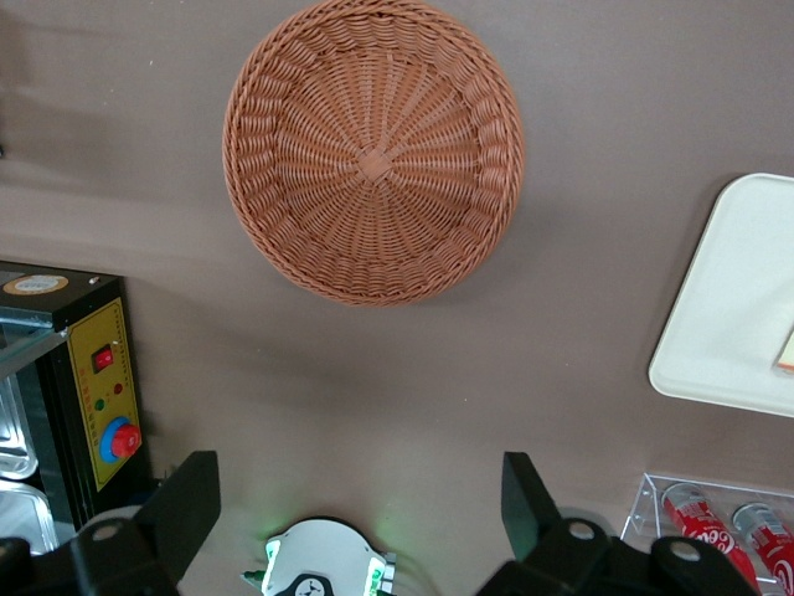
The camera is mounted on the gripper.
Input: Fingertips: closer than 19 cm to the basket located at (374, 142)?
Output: No
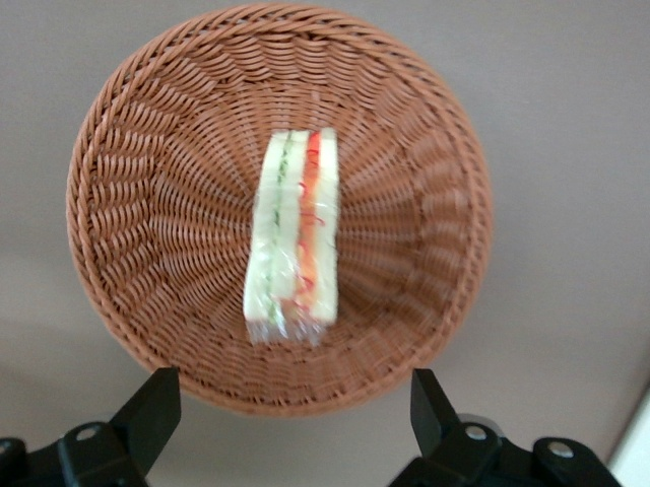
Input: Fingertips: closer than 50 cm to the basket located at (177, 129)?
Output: Yes
